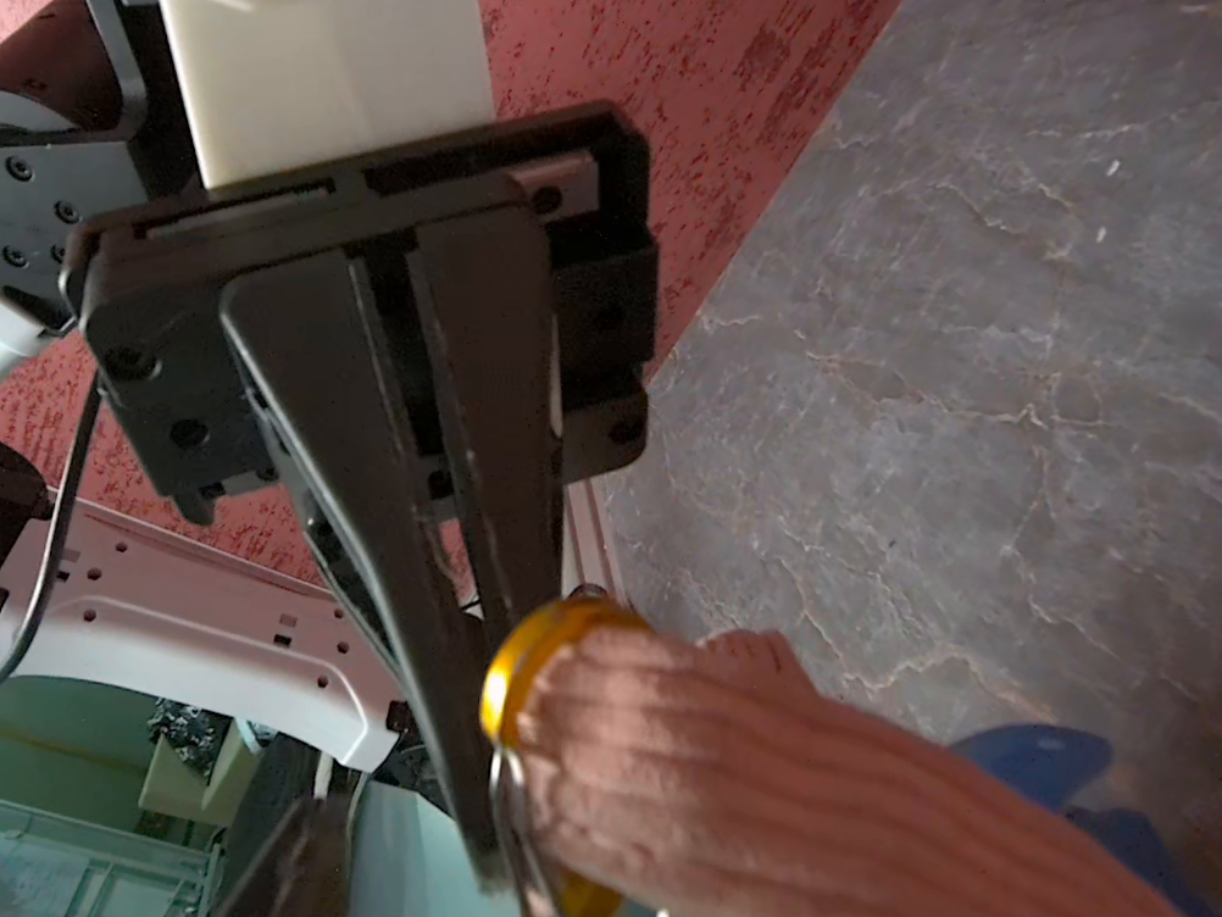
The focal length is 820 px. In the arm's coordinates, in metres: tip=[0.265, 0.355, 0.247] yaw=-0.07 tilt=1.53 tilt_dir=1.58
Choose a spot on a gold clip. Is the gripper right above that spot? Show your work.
Gold clip: at (582, 911)
Where the gripper would land: (513, 842)
Offset right in the picture: about 0.005 m
Offset up in the picture: about -0.008 m
Picture right, in the arm's axes = (cos(yaw), sin(yaw)) = (cos(-0.07), sin(-0.07)) = (0.998, -0.070)
Picture up, in the arm's axes = (-sin(yaw), cos(yaw)) = (0.070, 0.998)
Move = offset right * picture right + offset up * picture up = 0.005 * (0.998, -0.070) + (-0.008) * (0.070, 0.998) = (0.004, -0.008) m
Target = tip + move = (0.265, 0.355) + (0.004, -0.008) = (0.269, 0.347) m
Length of the move = sqrt(0.004^2 + (-0.008)^2) = 0.009 m
Lined up (within 0.02 m)? 0.009 < 0.02, so yes
